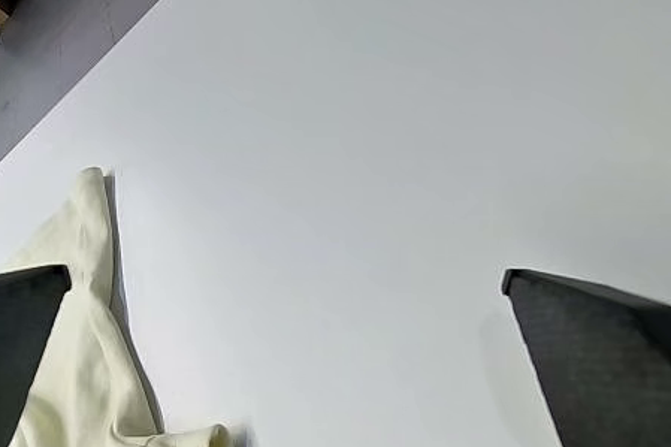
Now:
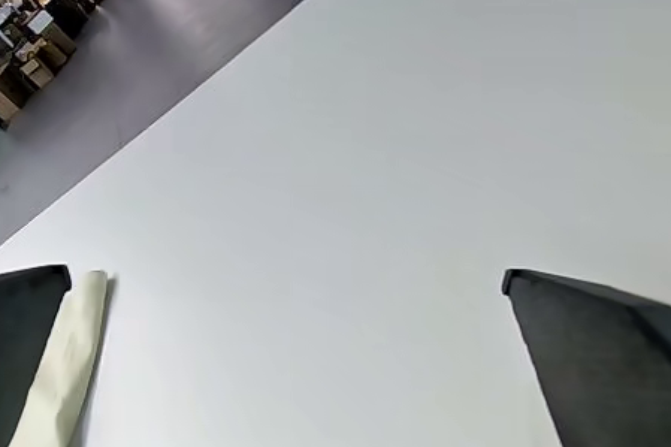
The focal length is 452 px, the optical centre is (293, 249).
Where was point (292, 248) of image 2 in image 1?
[288, 176]
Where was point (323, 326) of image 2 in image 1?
[323, 267]
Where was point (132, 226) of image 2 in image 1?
[118, 150]
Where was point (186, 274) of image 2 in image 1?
[176, 205]
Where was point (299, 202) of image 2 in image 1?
[296, 120]
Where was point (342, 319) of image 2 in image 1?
[344, 259]
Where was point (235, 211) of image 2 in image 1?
[226, 132]
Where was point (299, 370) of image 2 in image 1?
[297, 315]
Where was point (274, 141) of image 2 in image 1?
[267, 44]
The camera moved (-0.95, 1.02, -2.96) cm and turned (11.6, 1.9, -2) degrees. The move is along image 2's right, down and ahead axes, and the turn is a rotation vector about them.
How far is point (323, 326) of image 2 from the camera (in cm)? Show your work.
Match in image 1: (323, 267)
Lens distortion: small
With the camera's turn undone = (323, 267) rotated by (-11.6, -1.9, 2) degrees = (306, 361)
Shift in y = 361 − 326 = 35 px
Pixels from centre = 361 − 249 = 112 px
Depth = (focal length × move down − pixels from centre × move ahead) / shift = (452 × 1.02 − 112 × (-2.96)) / 35 = (461.04 − (-331.52)) / 35 = 792.56 / 35 = 22.6 cm
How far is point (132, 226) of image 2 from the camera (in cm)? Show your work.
Match in image 1: (118, 150)
Lens distortion: small
With the camera's turn undone = (118, 150) rotated by (-11.6, -1.9, 2) degrees = (107, 236)
Shift in x = 107 − 132 = -25 px
Pixels from centre = 107 − 293 = -186 px
Depth = (focal length × move right − pixels from centre × move ahead) / shift = (452 × (-0.95) − (-186) × (-2.96)) / (-25) = (-429.4 − 550.56) / (-25) = -979.96 / (-25) = 39.2 cm
